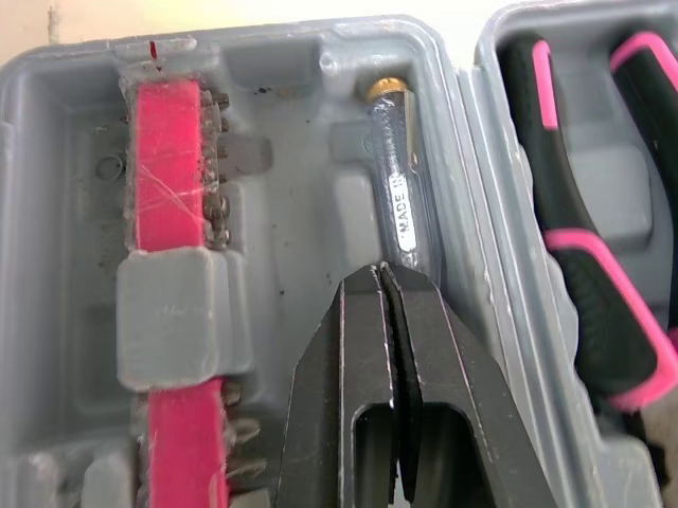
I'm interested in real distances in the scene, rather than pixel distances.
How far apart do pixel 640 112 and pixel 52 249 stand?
0.16m

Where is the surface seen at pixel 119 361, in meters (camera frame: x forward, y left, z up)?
(0.090, 0.048, -0.024)

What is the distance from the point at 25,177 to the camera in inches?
4.04

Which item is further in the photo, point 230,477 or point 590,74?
point 590,74

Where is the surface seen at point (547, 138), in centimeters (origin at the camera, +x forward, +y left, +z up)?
(10.4, -5.2, 2.9)

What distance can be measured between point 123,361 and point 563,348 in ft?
0.32

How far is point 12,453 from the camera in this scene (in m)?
0.09

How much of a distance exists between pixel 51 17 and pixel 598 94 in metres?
0.17

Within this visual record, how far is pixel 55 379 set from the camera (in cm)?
9.7

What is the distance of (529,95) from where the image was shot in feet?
0.35

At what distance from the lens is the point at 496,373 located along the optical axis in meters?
0.06

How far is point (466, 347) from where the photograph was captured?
0.219 feet

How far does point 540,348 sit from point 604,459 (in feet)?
0.09

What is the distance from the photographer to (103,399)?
97mm

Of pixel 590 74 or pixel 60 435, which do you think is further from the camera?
pixel 590 74

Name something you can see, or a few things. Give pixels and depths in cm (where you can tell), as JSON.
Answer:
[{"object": "pink bit holder", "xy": [167, 127], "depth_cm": 10.6}, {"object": "clear-handled screwdriver", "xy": [402, 212]}]

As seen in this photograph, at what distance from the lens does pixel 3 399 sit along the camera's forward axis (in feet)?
0.30
